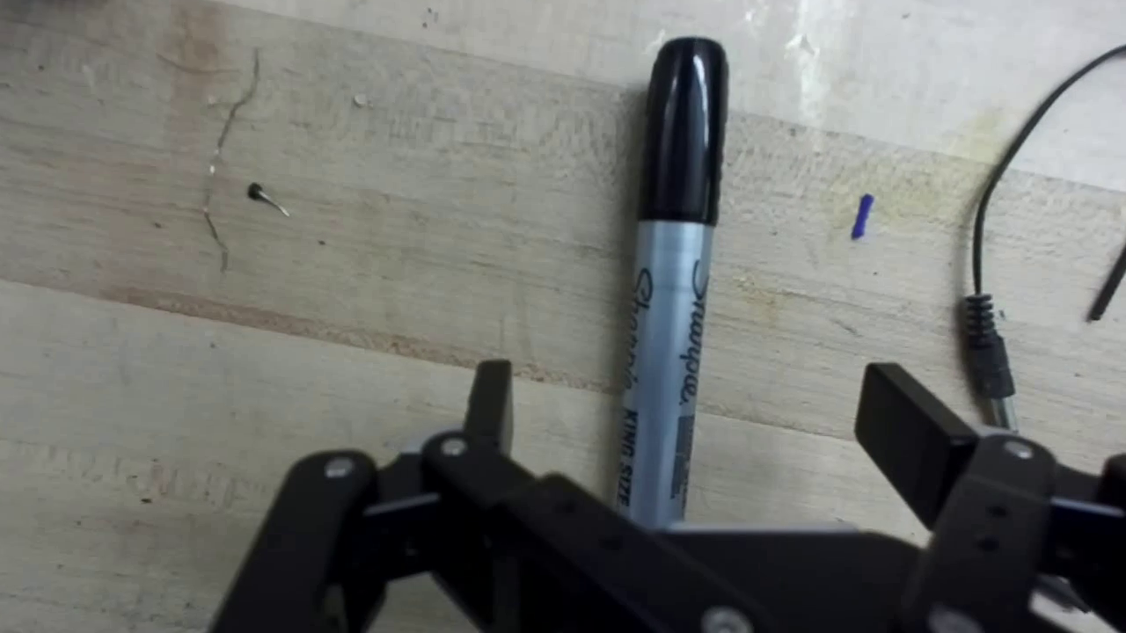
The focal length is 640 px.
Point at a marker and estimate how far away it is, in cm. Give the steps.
Pixel: (686, 111)
Edges: (633, 279), (708, 286)
Apparent span = √((708 - 633)² + (286 - 279)²) = 75 px
Physical span ≈ 2.0 cm
Depth = focal length · physical span / apparent span = 640 · 2.0 / 75 = 17.1 cm
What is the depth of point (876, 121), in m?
0.198
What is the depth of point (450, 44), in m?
0.192
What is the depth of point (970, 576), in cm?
7.7
